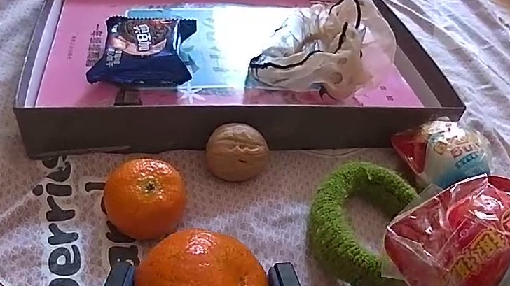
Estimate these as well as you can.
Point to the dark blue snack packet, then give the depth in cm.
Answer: (x=144, y=49), 27.6 cm
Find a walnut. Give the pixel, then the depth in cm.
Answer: (x=237, y=151), 22.9 cm
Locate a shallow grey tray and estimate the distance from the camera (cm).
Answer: (x=186, y=125), 24.3 cm
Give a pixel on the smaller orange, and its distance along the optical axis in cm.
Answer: (x=144, y=196), 19.9 cm
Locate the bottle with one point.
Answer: I can't tell, because I don't see any bottle.
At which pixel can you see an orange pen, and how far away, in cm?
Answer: There isn't an orange pen in this view.
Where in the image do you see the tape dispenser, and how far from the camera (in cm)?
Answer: I can't spot any tape dispenser.
